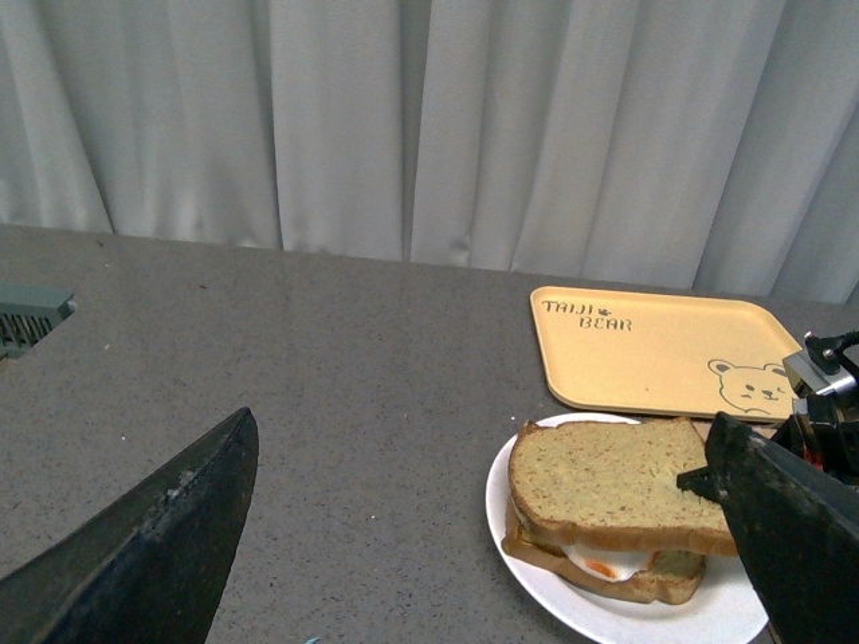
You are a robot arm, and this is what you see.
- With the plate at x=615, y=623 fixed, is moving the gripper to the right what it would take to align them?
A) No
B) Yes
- B
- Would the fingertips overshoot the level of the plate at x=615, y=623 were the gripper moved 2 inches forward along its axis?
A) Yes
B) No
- B
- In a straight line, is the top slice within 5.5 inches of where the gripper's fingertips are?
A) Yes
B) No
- B
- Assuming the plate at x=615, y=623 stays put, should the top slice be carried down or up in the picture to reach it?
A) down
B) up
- A
